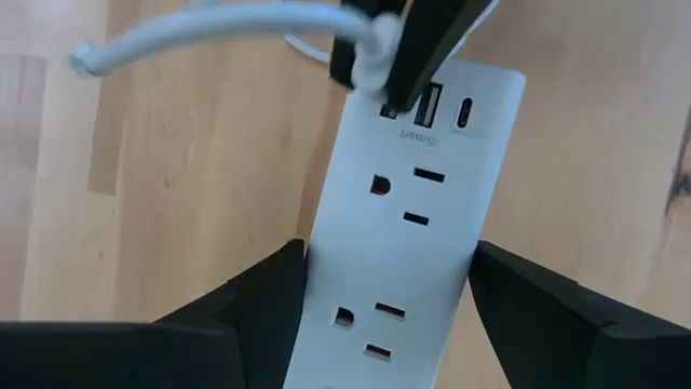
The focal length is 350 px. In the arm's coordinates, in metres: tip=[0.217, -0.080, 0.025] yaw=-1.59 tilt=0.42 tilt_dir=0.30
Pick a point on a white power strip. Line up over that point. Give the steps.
White power strip: at (394, 233)
Where the gripper would land: (381, 259)
Error right in the picture: about 0.004 m
Error up in the picture: about 0.009 m
Picture right, in the arm's axes = (cos(yaw), sin(yaw)) = (cos(-1.59), sin(-1.59)) = (-0.019, -1.000)
Picture up, in the arm's axes = (-sin(yaw), cos(yaw)) = (1.000, -0.019)
Move = error right * picture right + error up * picture up = 0.004 * (-0.019, -1.000) + 0.009 * (1.000, -0.019) = (0.009, -0.004) m
Target = tip + move = (0.217, -0.080) + (0.009, -0.004) = (0.226, -0.084) m
Length of the move = sqrt(0.009^2 + (-0.004)^2) = 0.010 m
Lined up before moving (within 0.02 m)? 0.010 < 0.02, so yes
